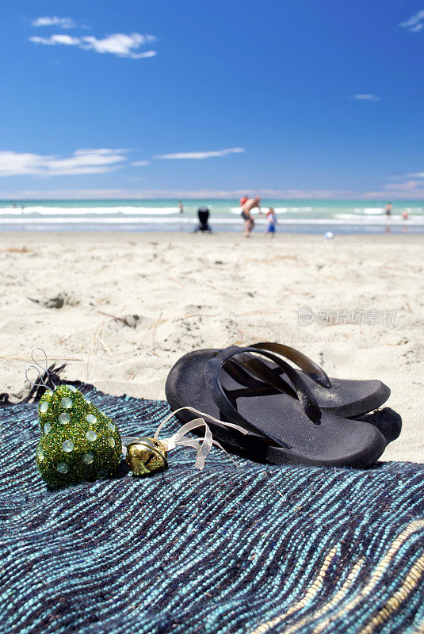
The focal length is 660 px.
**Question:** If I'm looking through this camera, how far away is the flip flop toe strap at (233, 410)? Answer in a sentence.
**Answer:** The depth is 62.6 cm.

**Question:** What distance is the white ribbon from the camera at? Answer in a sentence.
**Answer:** The camera is 62.3 cm from the white ribbon.

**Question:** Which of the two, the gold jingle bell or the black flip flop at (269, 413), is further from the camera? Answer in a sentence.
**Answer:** That's the black flip flop.

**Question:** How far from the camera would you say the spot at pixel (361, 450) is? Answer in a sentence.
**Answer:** It's roughly 61.0 cm from the lens.

